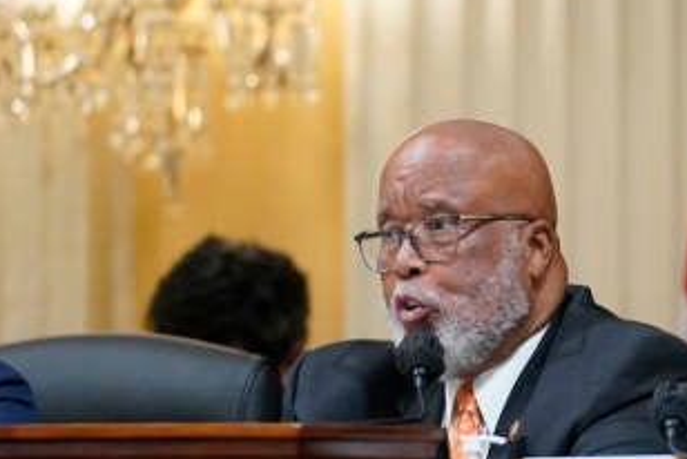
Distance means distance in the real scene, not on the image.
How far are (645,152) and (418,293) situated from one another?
187 inches

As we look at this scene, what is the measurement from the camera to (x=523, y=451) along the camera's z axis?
7474 millimetres

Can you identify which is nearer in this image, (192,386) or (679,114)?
(192,386)

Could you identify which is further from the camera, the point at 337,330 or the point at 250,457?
the point at 337,330

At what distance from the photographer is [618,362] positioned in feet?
25.2

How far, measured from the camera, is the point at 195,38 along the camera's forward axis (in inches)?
503

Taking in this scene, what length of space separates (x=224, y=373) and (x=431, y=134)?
18.0 inches

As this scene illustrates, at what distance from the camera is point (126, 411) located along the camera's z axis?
26.8 ft

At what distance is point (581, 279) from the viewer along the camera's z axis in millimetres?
12637

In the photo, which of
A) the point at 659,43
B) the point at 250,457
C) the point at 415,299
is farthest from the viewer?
the point at 659,43

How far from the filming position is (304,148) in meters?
13.6

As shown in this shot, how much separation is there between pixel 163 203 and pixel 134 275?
0.20 m

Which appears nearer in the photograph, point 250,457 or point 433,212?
point 250,457

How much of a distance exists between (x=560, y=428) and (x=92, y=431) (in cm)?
239

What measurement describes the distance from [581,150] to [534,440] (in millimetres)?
5064

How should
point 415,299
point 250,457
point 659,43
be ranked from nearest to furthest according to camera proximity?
point 250,457, point 415,299, point 659,43

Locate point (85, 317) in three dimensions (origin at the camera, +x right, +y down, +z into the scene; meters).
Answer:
(-0.62, 0.21, 13.69)

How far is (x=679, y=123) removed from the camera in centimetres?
1263

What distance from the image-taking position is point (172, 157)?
43.0 ft

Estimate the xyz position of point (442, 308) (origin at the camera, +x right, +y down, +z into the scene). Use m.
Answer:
(0.14, 0.11, 7.83)

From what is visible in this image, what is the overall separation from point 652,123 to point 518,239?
4660 mm

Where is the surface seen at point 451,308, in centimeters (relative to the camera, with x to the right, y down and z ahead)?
(15, 11, 783)

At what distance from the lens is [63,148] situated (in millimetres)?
13580
